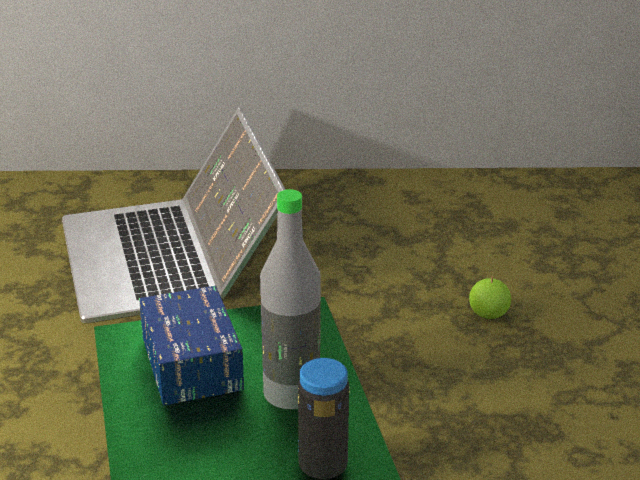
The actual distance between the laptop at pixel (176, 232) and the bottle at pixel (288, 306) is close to 0.5 m.
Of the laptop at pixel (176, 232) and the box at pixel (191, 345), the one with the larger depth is the laptop.
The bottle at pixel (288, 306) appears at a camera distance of 1.4 m.
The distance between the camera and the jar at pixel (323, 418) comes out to 1.3 m.
